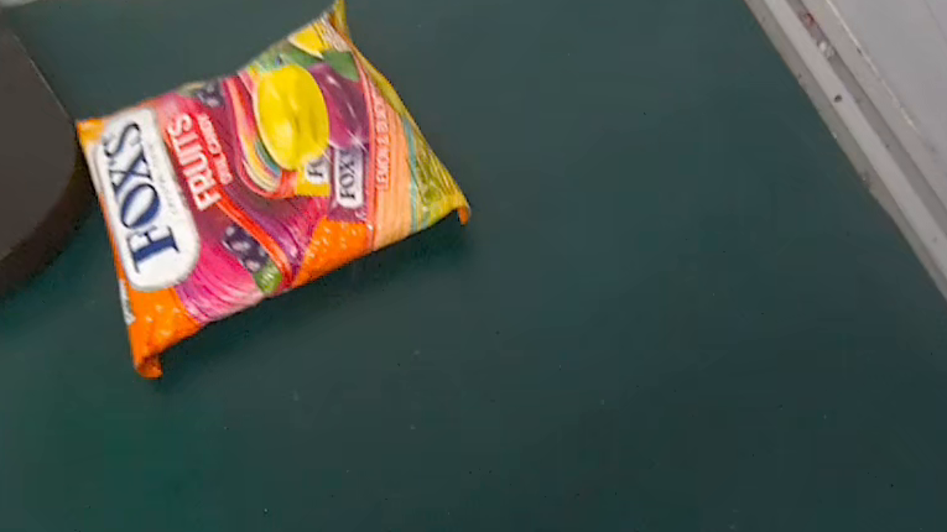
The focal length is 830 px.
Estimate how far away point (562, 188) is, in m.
0.39
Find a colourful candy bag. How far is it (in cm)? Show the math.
Pixel: (268, 171)
Edge pixels: (114, 250), (404, 106)
Size in pixels = √((404 − 114)² + (250 − 106)²) = 324 px
Physical size ≈ 14.0 cm
Distance from the camera = focal length × physical size ÷ size in pixels = 830 × 14.0 ÷ 324 = 35.9 cm
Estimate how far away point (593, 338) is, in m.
0.34
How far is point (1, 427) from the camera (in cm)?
35.4
